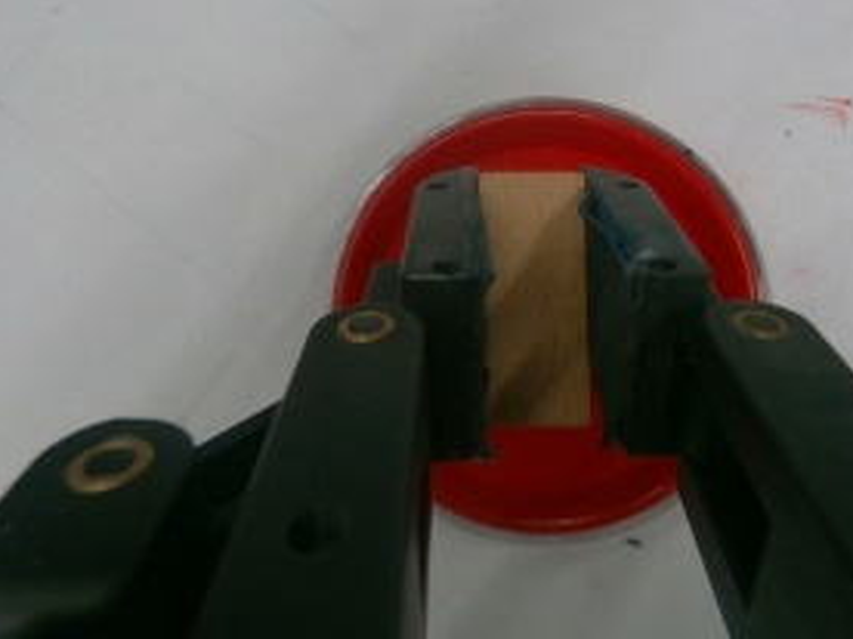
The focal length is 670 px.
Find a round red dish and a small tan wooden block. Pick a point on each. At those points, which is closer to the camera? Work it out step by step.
Round red dish: pixel (560, 483), depth ≈ 11.8 cm
Small tan wooden block: pixel (539, 387), depth ≈ 9.5 cm
Depths: 9.5 < 11.8
Closer: small tan wooden block
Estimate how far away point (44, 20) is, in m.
0.151
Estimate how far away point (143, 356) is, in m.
0.142
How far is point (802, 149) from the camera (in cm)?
13.0
